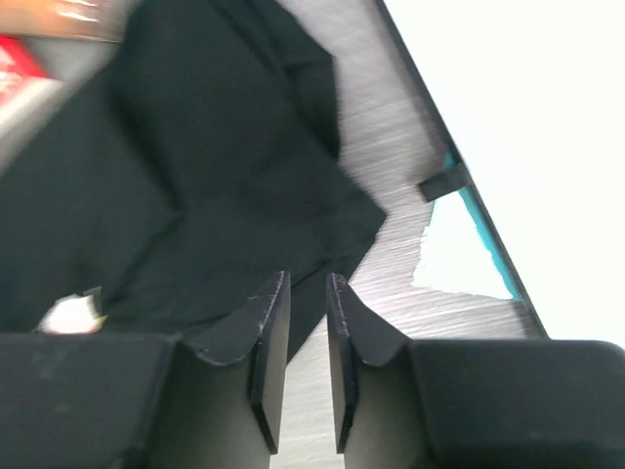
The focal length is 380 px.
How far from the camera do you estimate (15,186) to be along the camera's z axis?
29.3cm

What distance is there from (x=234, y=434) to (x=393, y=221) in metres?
0.206

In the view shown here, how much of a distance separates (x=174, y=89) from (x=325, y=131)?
102 mm

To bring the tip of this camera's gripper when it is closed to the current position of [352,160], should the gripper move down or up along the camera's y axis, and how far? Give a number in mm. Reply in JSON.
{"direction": "up", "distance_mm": 66}

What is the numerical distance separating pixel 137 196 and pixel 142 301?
81 millimetres

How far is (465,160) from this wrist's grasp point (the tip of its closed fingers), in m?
0.124

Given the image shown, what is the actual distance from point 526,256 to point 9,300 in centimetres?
39.5

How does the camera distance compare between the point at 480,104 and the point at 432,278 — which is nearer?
the point at 480,104

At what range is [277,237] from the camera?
25.7 cm

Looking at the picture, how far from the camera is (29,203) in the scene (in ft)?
0.959

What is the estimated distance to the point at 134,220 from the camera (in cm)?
27.5

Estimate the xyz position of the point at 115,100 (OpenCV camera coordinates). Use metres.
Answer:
(-0.137, -0.092, 0.262)

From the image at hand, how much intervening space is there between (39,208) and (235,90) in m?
0.184

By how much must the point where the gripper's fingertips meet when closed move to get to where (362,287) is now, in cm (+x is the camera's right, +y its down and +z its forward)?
(3.7, 2.0, 12.0)

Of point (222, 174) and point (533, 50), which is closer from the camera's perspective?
point (533, 50)

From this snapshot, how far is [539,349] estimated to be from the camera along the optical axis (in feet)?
0.113

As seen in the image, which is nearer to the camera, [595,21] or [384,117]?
[595,21]

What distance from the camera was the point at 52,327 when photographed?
31.5cm

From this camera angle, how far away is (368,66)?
237 mm

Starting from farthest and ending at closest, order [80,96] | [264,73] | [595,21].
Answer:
[80,96]
[264,73]
[595,21]

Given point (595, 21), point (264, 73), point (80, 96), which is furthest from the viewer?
point (80, 96)

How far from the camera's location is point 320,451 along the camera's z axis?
30.6 cm

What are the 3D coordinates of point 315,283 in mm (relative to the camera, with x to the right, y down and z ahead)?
(1, 34, 259)

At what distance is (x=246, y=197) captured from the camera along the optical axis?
0.258 m

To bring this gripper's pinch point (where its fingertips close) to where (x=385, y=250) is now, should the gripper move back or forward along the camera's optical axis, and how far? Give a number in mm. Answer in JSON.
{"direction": "forward", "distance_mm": 111}

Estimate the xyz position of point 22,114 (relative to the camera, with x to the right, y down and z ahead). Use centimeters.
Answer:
(-21.5, -8.8, 28.0)

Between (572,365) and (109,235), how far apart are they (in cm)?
30.4
